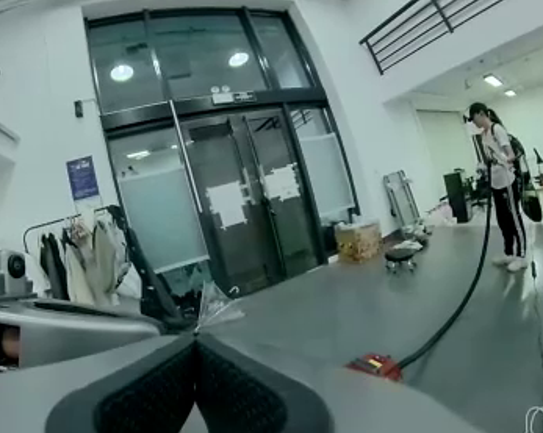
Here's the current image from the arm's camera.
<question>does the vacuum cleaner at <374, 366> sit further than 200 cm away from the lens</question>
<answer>no</answer>
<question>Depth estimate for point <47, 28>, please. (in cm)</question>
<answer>166.7 cm</answer>
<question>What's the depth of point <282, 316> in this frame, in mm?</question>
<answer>2408 mm</answer>
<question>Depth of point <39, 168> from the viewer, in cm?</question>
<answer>167.7 cm</answer>
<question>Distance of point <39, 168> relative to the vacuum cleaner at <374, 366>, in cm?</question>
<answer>314.6 cm</answer>
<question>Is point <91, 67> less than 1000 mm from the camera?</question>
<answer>no</answer>
